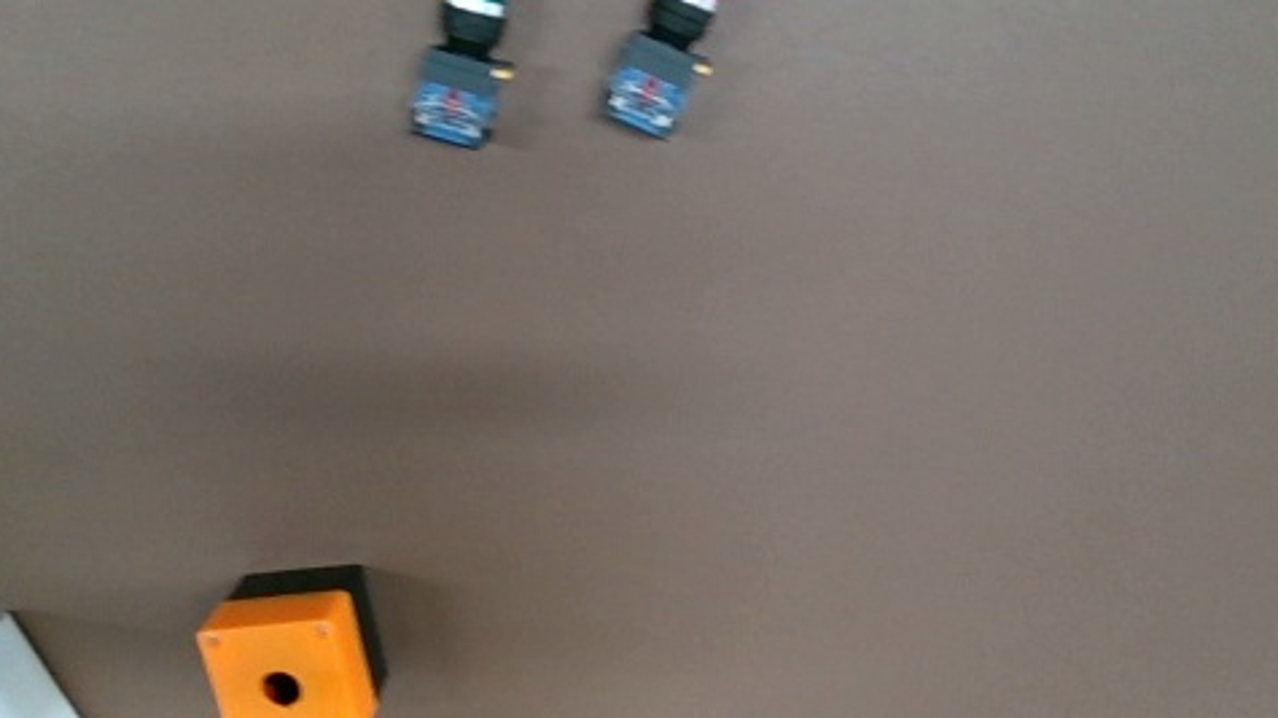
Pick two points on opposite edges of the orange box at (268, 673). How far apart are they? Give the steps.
True size ≈ 8.3 cm
Edges: (210, 680), (370, 663)
Apparent size = √((370 - 210)² + (680 - 663)²) = 161 px
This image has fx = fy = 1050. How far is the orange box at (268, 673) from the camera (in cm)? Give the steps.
Distance from the camera = focal length × true size / apparent size = 1050 × 8.3 / 161 = 54.1 cm
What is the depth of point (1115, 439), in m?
0.564
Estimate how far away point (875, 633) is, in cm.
60.9
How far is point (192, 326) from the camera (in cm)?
54.4
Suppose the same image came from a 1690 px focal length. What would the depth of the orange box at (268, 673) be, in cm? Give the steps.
Distance from the camera = focal length × true size / apparent size = 1690 × 8.3 / 161 = 87.1 cm
